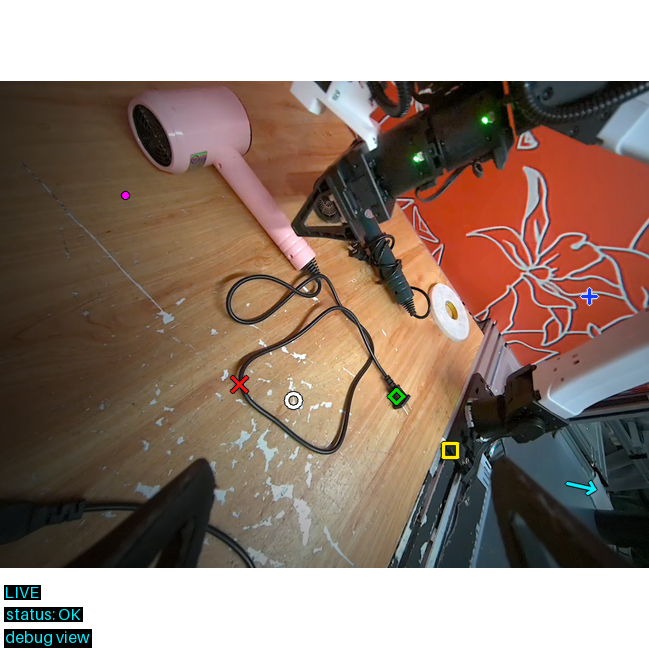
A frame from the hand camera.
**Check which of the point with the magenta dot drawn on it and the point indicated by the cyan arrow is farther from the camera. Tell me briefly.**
That would be the point indicated by the cyan arrow.

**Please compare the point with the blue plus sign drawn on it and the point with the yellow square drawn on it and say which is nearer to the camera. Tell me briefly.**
The nearer one is the point with the yellow square drawn on it.

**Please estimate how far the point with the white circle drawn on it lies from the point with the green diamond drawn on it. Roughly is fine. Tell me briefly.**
Looks like 16cm.

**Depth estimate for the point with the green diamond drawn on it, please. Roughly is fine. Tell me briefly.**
It's 39cm away.

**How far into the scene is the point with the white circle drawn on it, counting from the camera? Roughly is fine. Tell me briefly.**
32cm.

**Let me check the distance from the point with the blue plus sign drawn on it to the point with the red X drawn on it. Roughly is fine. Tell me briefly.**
Best guess: 71cm.

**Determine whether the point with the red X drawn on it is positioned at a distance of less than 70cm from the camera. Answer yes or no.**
yes

